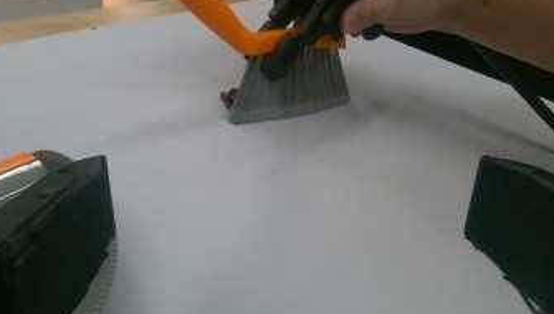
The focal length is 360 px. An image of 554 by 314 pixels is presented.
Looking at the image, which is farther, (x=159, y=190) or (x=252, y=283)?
(x=159, y=190)

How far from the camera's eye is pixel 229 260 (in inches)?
8.00

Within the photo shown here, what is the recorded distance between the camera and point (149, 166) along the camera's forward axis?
24.7cm

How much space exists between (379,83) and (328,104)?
11.6 centimetres

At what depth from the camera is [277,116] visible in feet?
1.092

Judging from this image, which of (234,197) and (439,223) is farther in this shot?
(439,223)

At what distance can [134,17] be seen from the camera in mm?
491

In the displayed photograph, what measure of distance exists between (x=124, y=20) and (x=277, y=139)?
318mm

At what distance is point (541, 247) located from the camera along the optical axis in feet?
0.251

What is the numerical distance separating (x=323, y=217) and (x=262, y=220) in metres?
0.044

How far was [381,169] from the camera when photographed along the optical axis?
309mm

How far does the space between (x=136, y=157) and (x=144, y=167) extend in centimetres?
1.2

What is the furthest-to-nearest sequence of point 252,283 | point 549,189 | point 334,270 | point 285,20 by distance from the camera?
1. point 285,20
2. point 334,270
3. point 252,283
4. point 549,189

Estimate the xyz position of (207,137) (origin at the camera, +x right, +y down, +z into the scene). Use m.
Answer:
(-0.057, -0.015, 0.288)

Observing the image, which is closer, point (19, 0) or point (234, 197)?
point (234, 197)

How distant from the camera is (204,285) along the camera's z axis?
0.188m

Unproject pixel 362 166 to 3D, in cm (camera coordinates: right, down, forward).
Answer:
(7.1, 0.8, 30.6)

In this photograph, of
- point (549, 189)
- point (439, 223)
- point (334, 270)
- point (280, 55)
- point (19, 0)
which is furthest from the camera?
point (19, 0)

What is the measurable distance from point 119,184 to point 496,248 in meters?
0.209

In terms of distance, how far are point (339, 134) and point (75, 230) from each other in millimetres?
288

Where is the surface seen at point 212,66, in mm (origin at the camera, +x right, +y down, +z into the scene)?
(-71, -98, 388)

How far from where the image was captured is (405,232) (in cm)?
25.7

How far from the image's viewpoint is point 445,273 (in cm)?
23.5
